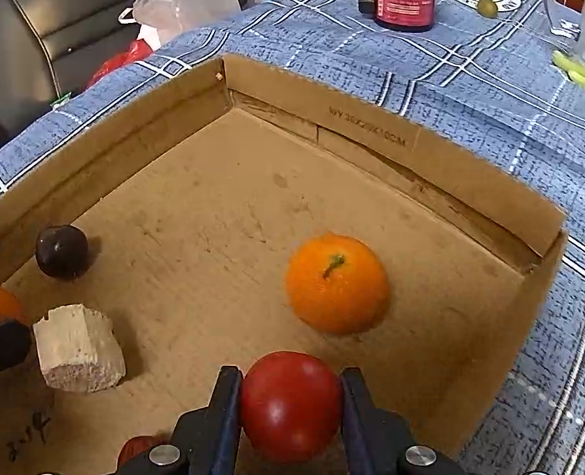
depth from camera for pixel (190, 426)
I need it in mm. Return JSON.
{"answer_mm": 84}
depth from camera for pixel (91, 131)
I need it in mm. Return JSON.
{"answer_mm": 187}
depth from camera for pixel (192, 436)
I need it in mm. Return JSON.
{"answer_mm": 81}
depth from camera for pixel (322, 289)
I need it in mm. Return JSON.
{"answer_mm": 129}
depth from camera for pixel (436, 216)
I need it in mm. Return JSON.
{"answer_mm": 178}
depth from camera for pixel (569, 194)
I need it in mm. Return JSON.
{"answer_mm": 187}
